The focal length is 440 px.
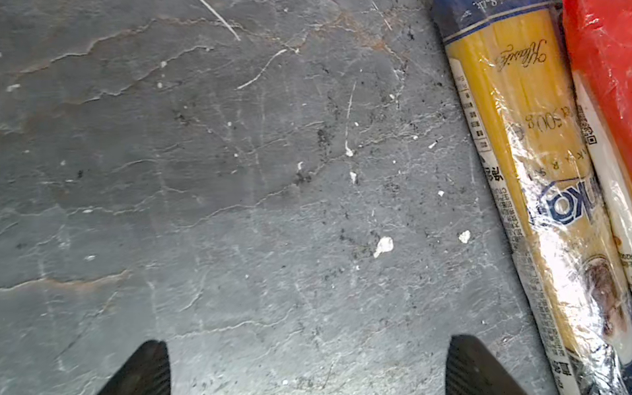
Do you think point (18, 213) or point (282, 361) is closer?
point (18, 213)

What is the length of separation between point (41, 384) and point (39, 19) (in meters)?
0.144

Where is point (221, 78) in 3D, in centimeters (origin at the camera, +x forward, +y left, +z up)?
(21.4, 4.7, 5.6)

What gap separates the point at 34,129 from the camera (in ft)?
0.616

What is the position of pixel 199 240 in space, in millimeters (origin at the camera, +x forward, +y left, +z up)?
(213, 55, -17)

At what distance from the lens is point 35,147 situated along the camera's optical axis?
0.188 m

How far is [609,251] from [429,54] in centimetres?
14.4

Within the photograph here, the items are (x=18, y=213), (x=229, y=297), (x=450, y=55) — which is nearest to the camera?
(x=18, y=213)

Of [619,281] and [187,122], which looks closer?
[187,122]

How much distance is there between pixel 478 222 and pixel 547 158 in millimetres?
51

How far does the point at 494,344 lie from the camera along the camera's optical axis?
0.887 feet

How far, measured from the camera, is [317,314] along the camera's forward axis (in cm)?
23.3

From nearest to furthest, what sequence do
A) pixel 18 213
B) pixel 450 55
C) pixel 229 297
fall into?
1. pixel 18 213
2. pixel 229 297
3. pixel 450 55

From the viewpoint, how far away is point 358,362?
24.1 cm

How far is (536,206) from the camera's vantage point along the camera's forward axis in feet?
0.815

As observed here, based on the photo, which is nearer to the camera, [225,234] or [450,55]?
[225,234]

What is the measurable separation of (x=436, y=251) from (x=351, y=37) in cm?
12.1

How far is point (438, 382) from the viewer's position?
10.13 inches

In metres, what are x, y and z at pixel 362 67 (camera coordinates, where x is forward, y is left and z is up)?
(0.239, -0.026, 0.069)

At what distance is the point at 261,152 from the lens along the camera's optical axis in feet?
0.726

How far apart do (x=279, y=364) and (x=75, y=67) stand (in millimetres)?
160

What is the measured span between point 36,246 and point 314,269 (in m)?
0.125

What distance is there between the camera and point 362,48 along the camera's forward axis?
0.785 feet
